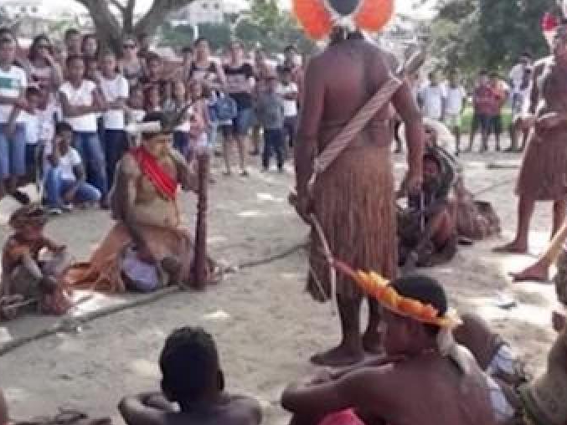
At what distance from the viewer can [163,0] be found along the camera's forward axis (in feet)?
58.8

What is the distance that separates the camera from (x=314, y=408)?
3569 mm

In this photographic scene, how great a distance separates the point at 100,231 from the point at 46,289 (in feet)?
10.4

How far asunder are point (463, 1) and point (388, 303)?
3430 centimetres

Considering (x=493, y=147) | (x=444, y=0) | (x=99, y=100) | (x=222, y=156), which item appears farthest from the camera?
(x=444, y=0)

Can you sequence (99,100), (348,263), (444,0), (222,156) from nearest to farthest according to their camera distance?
(348,263) → (99,100) → (222,156) → (444,0)

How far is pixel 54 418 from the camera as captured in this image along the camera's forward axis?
15.0 ft

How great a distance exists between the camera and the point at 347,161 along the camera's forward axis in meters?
5.32

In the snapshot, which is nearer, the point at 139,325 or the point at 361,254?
the point at 361,254

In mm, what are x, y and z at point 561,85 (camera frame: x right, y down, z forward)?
(2224, -1019, 8099)

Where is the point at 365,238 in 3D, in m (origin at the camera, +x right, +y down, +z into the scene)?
(0.44, 0.14, 5.34)

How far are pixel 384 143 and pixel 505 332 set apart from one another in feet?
5.35

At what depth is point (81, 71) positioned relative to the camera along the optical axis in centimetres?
1109

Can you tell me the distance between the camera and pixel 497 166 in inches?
616

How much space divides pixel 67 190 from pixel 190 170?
12.9 ft

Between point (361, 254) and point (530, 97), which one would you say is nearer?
point (361, 254)

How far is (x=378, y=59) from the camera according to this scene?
535 cm

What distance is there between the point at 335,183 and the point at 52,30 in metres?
50.2

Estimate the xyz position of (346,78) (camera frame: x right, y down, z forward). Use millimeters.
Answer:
(330, -711, 5264)

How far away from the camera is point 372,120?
530 centimetres

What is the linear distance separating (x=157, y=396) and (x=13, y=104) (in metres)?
7.16

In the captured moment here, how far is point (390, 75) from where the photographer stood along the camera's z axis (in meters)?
5.35

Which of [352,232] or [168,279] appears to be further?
[168,279]
